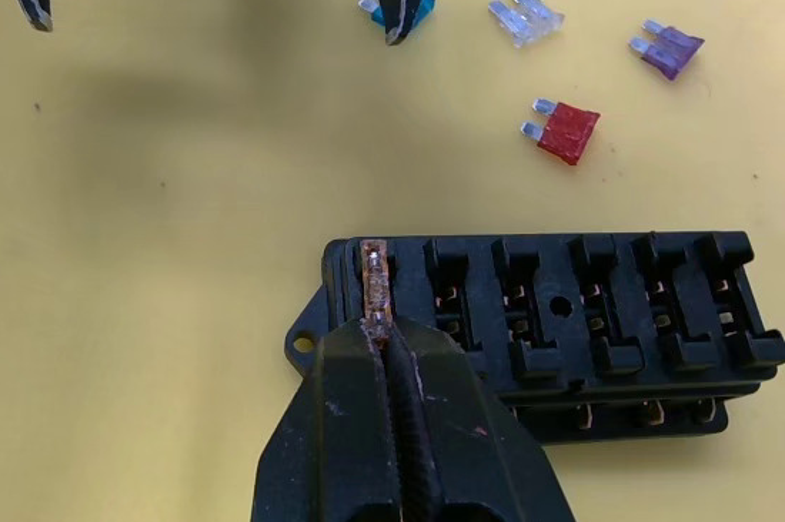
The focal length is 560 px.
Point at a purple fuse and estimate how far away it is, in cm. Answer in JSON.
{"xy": [672, 49], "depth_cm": 17.5}
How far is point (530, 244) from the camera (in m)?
0.119
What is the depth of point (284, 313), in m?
0.140
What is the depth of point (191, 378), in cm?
13.2
